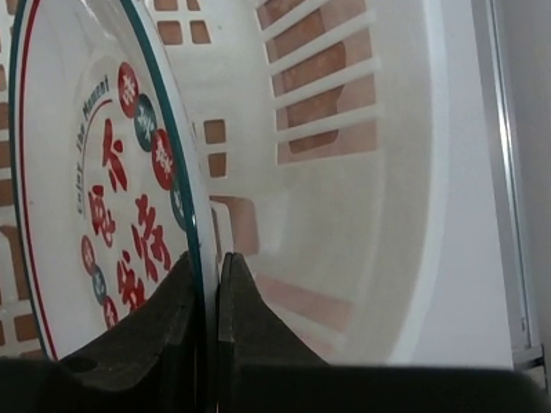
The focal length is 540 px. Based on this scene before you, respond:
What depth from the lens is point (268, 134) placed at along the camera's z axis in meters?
0.347

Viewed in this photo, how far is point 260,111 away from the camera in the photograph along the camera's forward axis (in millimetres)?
349

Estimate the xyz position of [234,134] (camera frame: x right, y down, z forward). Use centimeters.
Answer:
(-2.8, -4.7, 35.5)

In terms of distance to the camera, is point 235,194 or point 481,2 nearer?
point 235,194

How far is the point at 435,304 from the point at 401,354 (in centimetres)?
22.7

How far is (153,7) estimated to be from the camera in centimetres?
33.2

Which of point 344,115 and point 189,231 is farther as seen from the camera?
point 344,115

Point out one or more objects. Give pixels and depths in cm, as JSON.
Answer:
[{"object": "rack", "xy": [334, 76], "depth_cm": 28.3}, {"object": "red-green character plate", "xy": [97, 173], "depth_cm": 20.6}]

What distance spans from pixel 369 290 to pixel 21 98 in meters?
0.178

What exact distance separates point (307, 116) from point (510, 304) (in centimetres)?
29.3

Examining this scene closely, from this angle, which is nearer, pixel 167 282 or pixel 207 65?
pixel 167 282

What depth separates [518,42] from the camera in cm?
49.0

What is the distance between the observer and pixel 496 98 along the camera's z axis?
0.481 metres

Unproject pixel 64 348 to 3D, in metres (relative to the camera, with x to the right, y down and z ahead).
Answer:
(-0.097, 0.065, 0.243)

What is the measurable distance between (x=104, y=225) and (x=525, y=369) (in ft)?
1.411

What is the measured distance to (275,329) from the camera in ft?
0.300

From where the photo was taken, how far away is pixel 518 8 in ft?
1.601

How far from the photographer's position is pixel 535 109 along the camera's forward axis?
494mm
